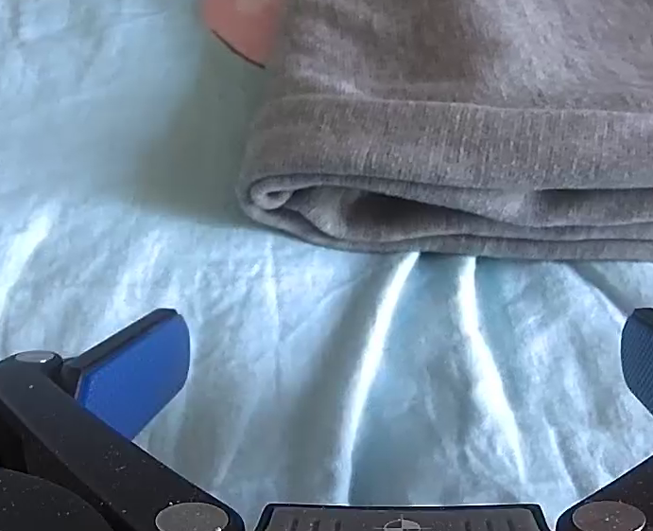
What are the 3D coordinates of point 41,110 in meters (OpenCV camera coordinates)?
(-0.104, -0.052, 0.238)

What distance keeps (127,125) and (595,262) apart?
0.165 metres

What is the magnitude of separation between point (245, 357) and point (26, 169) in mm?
100

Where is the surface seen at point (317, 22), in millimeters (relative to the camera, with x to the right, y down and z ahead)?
(-4, -82, 231)

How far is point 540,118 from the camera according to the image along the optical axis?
18.6 centimetres

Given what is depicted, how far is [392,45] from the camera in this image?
0.221 m

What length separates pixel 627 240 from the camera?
21.7 cm

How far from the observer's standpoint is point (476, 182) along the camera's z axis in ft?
0.610

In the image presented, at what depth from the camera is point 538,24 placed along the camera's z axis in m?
0.223

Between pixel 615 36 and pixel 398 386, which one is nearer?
pixel 398 386

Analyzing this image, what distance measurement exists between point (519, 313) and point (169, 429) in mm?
109

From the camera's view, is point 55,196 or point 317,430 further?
point 55,196

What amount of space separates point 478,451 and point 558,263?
0.074 metres

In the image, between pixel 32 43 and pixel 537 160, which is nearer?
pixel 537 160

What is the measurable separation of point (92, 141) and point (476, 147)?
130 millimetres

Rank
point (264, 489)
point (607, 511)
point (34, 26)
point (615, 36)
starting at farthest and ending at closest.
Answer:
point (34, 26), point (615, 36), point (264, 489), point (607, 511)

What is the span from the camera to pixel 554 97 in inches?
7.76

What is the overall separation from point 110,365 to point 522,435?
0.119m

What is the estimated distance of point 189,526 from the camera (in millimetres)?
67

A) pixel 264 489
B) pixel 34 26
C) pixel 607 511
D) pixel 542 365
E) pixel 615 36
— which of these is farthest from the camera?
pixel 34 26

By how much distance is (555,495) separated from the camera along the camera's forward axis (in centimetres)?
17.5

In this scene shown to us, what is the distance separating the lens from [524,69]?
0.672 ft

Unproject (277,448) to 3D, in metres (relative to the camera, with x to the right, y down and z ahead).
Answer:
(-0.013, 0.048, 0.182)
